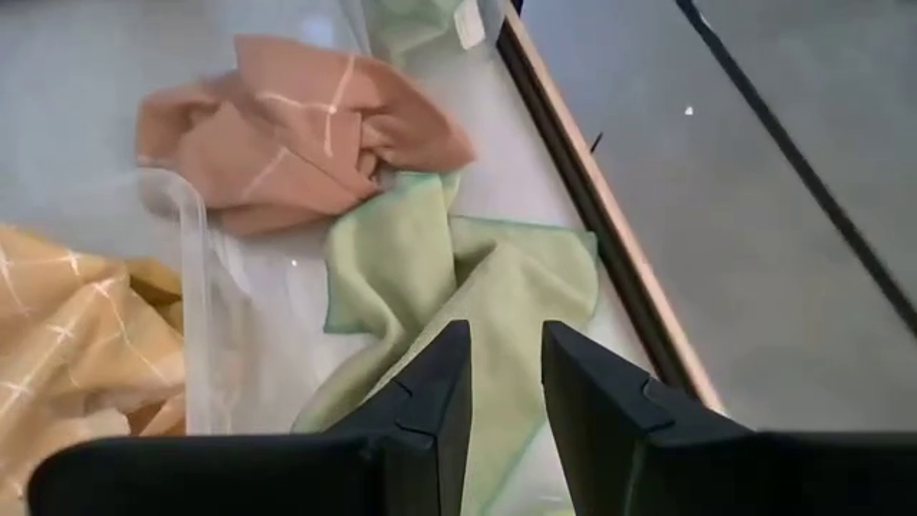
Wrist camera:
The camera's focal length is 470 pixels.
<question>How far in the gripper's pointing direction does the green towel seen at (431, 267) lie beyond the fingertips? Tell me briefly.</question>
<answer>Estimated 25.5cm.</answer>
<question>In the left-right direction, how far is the green towel seen at (431, 267) from the fingers? Tell me briefly.</question>
<answer>From here, 3.9cm to the left.</answer>
